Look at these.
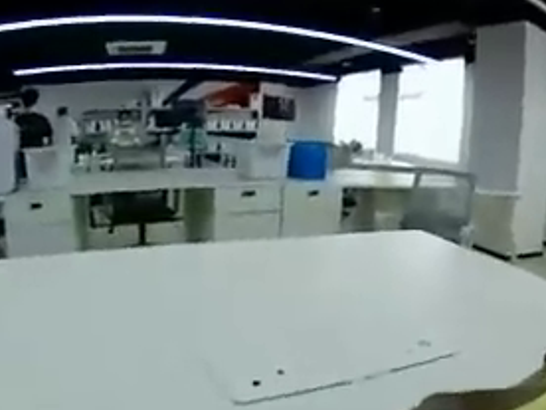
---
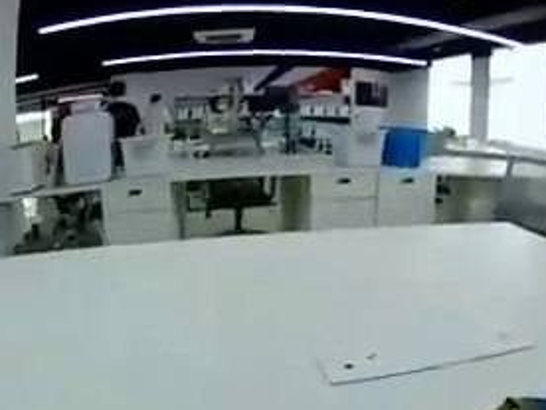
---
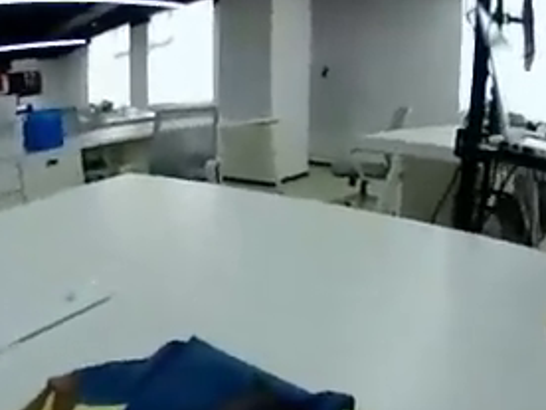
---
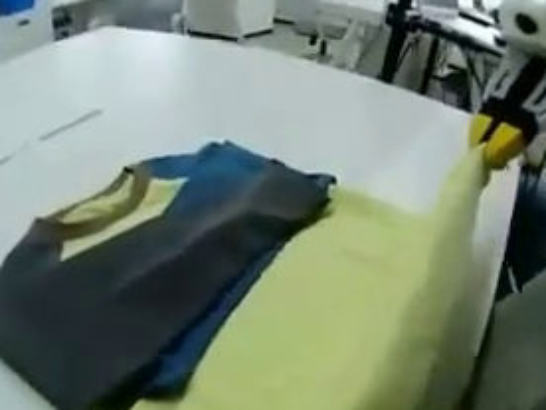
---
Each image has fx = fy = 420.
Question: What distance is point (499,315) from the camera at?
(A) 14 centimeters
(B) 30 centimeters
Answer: B

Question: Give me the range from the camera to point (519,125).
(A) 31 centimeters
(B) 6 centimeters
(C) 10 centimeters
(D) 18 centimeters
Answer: A

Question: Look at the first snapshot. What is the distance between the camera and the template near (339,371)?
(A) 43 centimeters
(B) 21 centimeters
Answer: A

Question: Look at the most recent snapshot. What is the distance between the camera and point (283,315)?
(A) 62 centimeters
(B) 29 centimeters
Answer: B

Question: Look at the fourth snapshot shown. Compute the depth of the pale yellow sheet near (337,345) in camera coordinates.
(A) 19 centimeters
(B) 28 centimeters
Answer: B

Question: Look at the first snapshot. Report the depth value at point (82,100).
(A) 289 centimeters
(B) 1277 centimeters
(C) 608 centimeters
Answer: C

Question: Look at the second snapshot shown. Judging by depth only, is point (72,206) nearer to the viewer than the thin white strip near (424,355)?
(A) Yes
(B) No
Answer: B

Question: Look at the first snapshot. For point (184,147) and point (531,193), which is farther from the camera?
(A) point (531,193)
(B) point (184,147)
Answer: B

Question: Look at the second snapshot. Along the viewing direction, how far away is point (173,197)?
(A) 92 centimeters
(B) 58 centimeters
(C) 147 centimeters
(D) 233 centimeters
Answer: D

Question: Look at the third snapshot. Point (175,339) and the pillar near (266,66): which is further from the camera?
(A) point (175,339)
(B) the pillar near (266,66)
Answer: B

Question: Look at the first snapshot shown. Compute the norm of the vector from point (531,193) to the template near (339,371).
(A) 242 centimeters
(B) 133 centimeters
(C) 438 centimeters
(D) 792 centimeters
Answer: C

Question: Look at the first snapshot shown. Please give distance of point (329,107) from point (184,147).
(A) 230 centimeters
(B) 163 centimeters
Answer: A

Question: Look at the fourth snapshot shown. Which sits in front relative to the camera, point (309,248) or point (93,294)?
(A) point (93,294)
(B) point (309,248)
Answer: A

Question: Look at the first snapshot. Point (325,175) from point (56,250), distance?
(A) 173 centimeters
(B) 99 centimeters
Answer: A

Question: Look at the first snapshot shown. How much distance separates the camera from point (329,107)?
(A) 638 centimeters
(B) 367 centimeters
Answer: A

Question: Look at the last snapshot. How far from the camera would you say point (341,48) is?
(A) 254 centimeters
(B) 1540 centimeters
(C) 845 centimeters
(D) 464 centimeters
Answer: A

